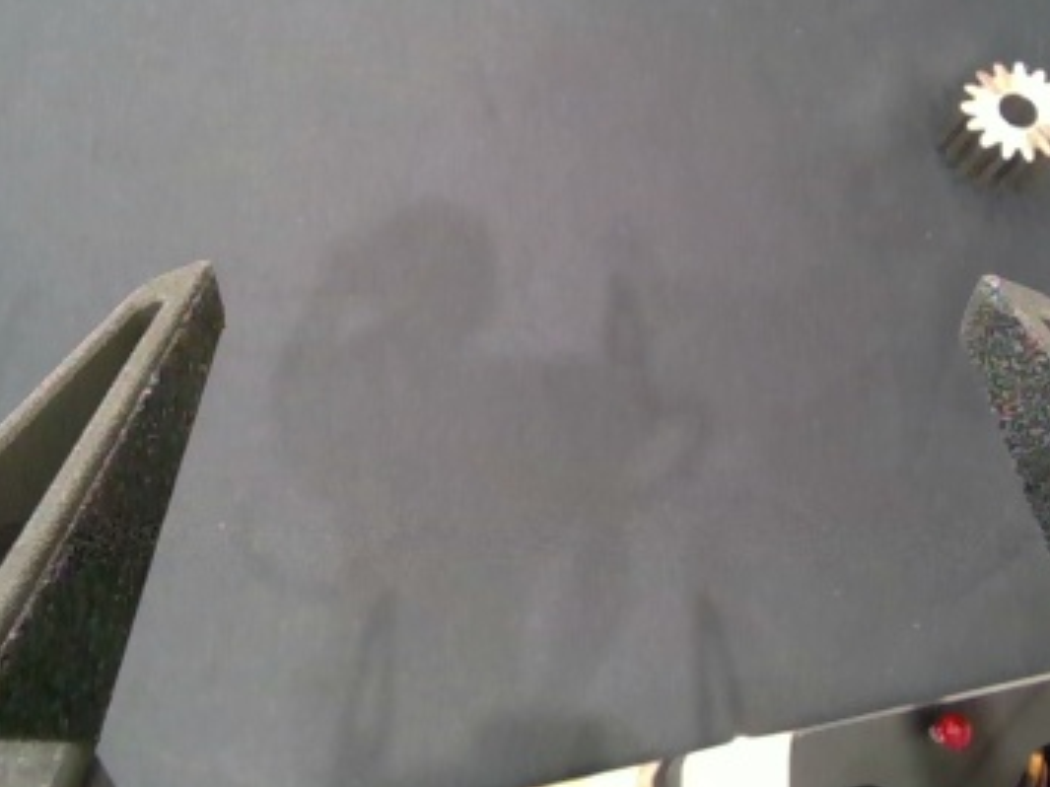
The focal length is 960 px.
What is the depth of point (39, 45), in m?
0.397
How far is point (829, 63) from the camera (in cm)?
39.4
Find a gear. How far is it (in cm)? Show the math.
Position in the image: (1018, 116)
Edge pixels: (990, 181), (1035, 68)
Span in the image = √((1035 − 990)² + (181 − 68)²) = 122 px
Real span ≈ 4.5 cm
Depth = focal length × real span ÷ span in the image = 960 × 4.5 ÷ 122 = 35.4 cm
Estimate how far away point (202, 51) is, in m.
0.396
